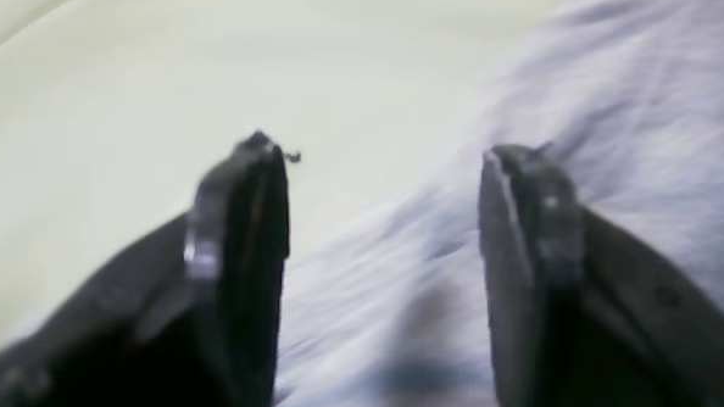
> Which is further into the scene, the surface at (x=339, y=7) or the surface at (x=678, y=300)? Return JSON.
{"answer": "surface at (x=339, y=7)"}
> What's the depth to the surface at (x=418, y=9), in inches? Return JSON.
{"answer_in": 12.0}
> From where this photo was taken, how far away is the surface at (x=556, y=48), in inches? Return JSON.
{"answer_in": 10.1}
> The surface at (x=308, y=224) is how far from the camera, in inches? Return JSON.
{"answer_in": 10.5}
